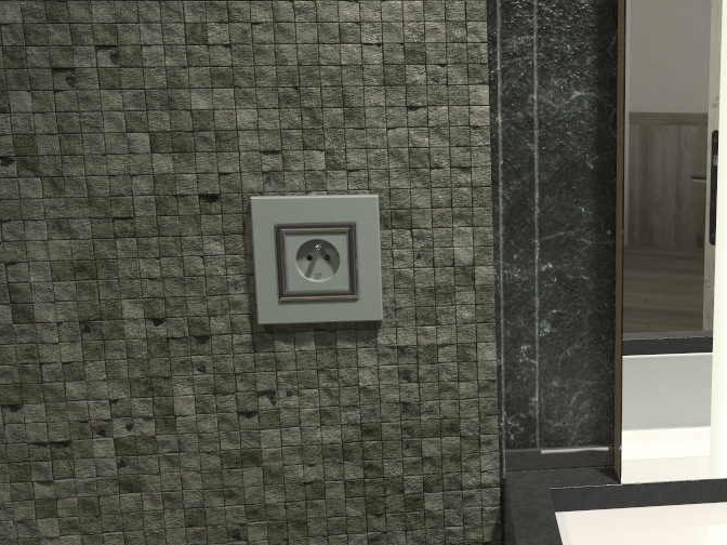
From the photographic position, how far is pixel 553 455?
1012 millimetres

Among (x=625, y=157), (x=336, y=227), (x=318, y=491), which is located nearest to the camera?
(x=625, y=157)

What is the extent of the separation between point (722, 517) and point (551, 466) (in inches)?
7.5

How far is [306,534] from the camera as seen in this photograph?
1.05 metres

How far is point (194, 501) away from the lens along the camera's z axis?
1049 mm

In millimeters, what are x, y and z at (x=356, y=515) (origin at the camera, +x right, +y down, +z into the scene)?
(-5, 257, 1037)

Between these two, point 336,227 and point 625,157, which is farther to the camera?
point 336,227

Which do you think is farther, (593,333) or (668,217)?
(593,333)

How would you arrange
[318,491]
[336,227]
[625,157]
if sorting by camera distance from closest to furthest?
1. [625,157]
2. [336,227]
3. [318,491]

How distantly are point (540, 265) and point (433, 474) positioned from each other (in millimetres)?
253

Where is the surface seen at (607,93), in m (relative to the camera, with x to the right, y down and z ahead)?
(0.24, -0.18, 0.93)

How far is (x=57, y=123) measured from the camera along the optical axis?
0.98 metres

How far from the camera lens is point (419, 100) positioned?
94 cm

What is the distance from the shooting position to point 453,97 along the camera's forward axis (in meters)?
0.94

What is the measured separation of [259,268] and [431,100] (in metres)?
0.24

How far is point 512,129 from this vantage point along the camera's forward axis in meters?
0.94

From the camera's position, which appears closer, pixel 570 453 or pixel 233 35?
pixel 233 35

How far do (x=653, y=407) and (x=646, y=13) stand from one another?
398mm

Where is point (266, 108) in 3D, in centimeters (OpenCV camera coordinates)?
(-9, -16, 96)

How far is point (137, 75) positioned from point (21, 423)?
1.21 ft

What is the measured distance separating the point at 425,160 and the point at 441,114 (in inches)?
1.9

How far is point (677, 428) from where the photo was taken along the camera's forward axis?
95 centimetres

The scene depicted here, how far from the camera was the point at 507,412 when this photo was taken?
1.00 metres
